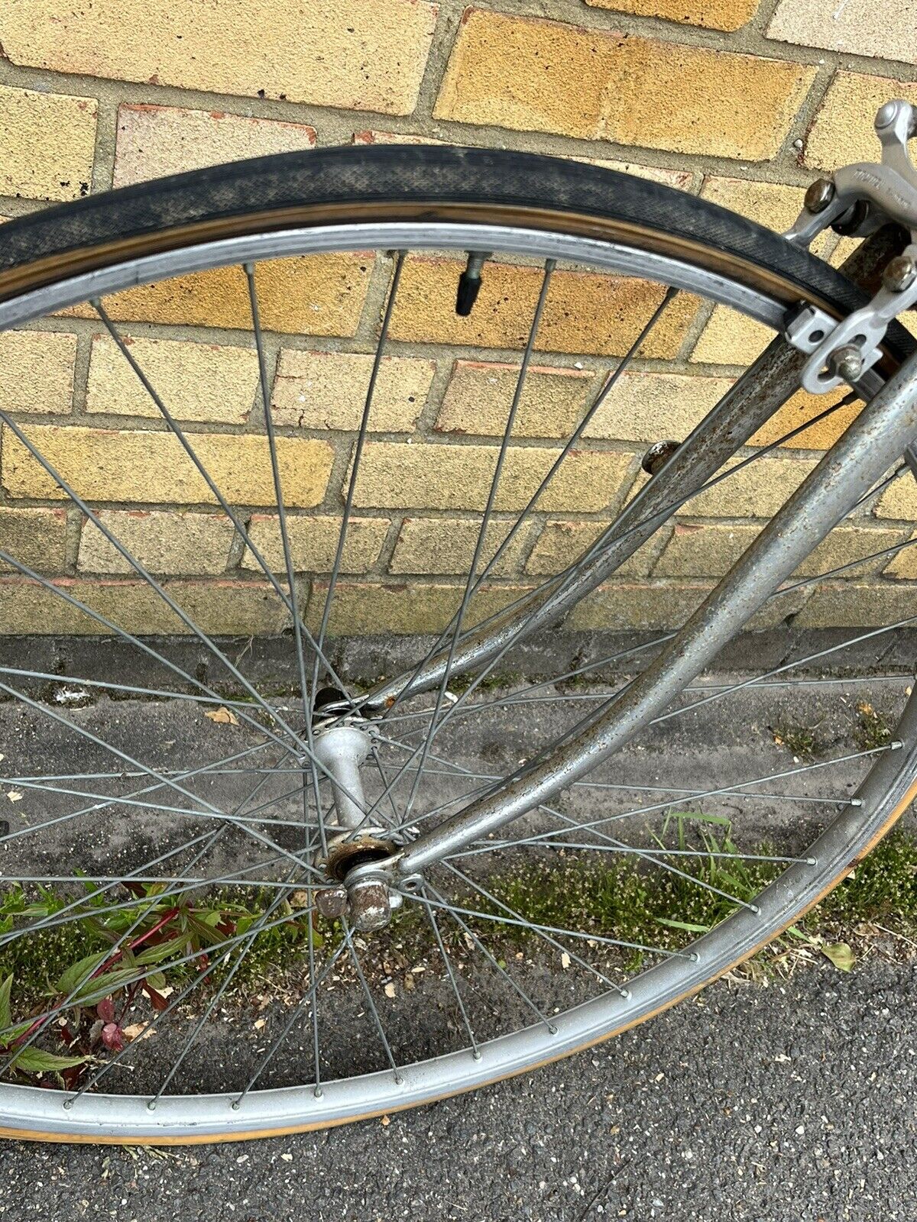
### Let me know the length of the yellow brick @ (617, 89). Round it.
7 inches

